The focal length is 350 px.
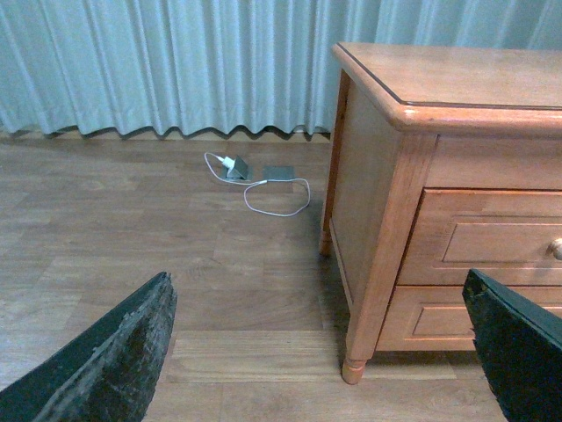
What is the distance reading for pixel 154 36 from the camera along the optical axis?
1.376 metres

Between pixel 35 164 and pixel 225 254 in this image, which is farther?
pixel 35 164

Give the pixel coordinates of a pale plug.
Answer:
(233, 168)

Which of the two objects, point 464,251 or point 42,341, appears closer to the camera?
point 464,251

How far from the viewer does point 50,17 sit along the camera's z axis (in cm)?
131.3

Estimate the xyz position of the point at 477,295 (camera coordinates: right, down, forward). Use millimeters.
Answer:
(53, 21, 93)

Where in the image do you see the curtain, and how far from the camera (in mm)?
[176, 61], 1429 mm

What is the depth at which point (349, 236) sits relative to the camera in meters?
0.635

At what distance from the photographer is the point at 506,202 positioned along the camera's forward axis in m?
0.402

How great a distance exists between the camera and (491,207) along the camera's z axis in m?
0.406

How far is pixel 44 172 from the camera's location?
1.288m

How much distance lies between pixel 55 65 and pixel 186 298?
48.60 inches

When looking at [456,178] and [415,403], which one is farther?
[415,403]

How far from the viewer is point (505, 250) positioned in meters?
0.442

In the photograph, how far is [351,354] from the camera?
57.8 cm

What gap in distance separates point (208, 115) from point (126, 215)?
695mm

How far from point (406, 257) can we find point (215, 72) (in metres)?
1.296

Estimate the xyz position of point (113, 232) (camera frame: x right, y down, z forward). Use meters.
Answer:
(-0.486, 0.047, 1.013)

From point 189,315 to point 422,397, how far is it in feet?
1.620
